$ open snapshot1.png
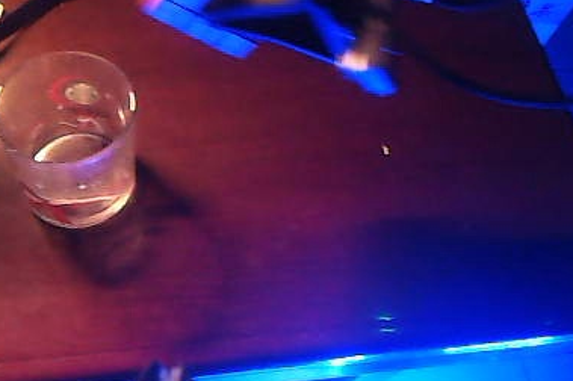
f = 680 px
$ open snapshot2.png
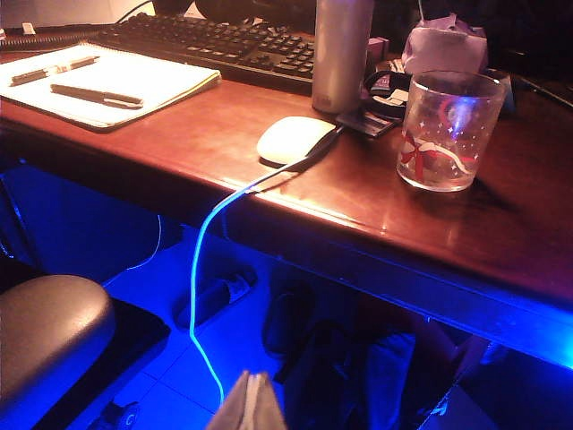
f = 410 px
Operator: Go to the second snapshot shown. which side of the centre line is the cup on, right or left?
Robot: right
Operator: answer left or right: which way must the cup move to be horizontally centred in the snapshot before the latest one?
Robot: right
